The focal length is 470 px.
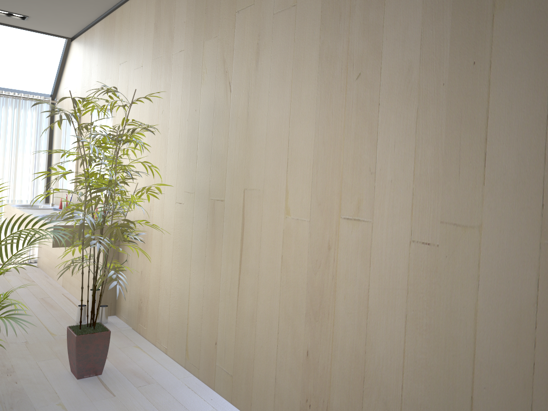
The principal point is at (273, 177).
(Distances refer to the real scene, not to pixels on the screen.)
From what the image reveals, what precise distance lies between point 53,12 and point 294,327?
4.08 meters

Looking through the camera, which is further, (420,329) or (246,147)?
(246,147)

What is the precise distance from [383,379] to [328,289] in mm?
418

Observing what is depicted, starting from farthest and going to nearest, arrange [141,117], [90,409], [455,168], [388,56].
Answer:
[141,117]
[90,409]
[388,56]
[455,168]

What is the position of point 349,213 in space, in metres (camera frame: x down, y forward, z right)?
(0.15, 1.96, 0.31)

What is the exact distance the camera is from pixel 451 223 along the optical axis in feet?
5.22

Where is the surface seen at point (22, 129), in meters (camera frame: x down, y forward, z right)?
(-0.59, 5.80, -3.08)

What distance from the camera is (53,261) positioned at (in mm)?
5213

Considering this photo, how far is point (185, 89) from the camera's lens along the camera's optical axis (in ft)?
10.5

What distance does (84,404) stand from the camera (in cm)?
247

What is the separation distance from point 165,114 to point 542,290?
271cm

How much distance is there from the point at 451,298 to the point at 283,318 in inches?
35.9

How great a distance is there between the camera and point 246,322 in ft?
8.21

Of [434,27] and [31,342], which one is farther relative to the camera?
[31,342]

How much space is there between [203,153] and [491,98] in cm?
185

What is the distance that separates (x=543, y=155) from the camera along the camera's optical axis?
137 cm

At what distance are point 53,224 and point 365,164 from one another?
9.32 ft

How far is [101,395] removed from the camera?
2584mm

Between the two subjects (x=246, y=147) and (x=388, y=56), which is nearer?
(x=388, y=56)

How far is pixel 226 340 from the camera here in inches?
104

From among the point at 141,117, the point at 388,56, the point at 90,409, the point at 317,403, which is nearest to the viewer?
the point at 388,56

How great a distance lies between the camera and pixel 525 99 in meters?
1.42

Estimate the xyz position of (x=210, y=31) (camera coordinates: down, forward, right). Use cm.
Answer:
(-91, 297, -40)
